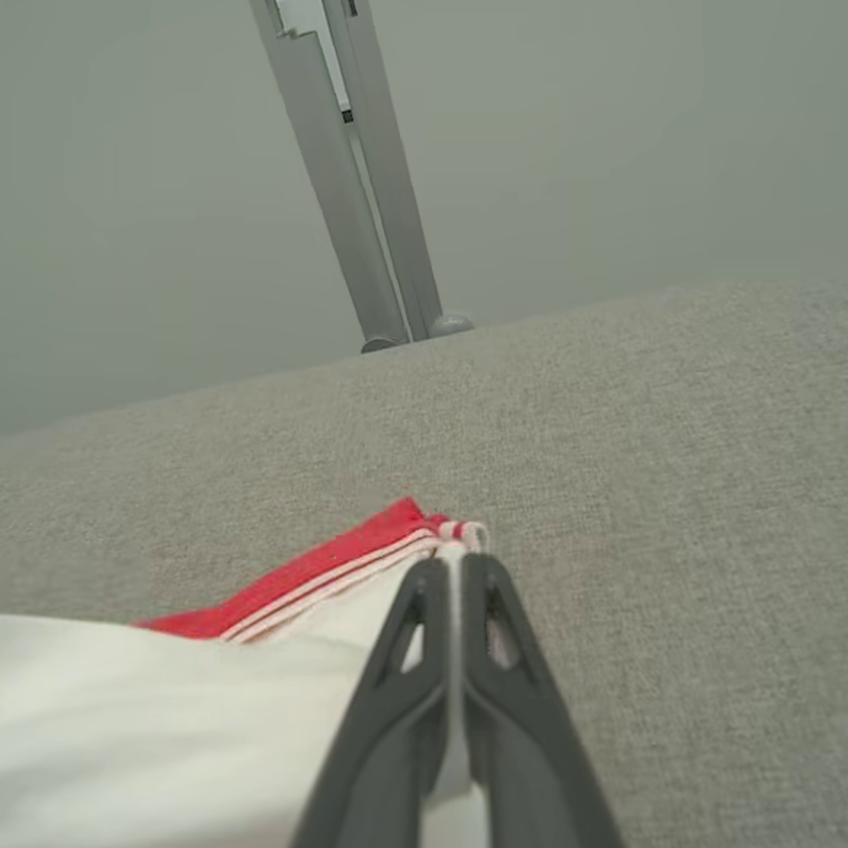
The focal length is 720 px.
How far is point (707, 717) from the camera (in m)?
0.149
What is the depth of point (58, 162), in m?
0.540
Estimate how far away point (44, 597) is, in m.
0.230
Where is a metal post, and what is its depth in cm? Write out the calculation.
Location: (349, 173)
Edge pixels: (310, 180), (403, 151)
Span in the image = √((403 − 310)² + (180 − 151)²) = 97 px
Real span ≈ 7.5 cm
Depth = focal length × real span / span in the image = 720 × 7.5 / 97 = 55.7 cm
